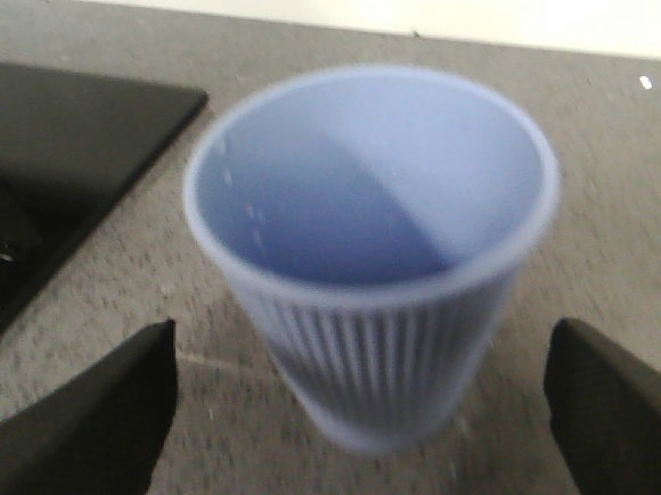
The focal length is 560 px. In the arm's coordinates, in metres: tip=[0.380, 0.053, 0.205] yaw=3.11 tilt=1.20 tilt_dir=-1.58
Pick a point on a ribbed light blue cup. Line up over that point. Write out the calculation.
Ribbed light blue cup: pixel (370, 204)
Where the gripper would land: (372, 361)
Offset right in the picture: about 0.001 m
Offset up in the picture: about 0.064 m
Picture right, in the arm's axes = (cos(yaw), sin(yaw)) = (cos(3.11), sin(3.11)) = (-1.000, 0.032)
Picture up, in the arm's axes = (-sin(yaw), cos(yaw)) = (-0.032, -1.000)
Move = offset right * picture right + offset up * picture up = 0.001 * (-1.000, 0.032) + 0.064 * (-0.032, -1.000) = (-0.003, -0.064) m
New position = tip + move = (0.380, 0.053) + (-0.003, -0.064) = (0.377, -0.011) m
Length of the move = sqrt((-0.003)^2 + (-0.064)^2) = 0.064 m
Already lined up (within 0.02 m)? 0.064 >= 0.02, so no
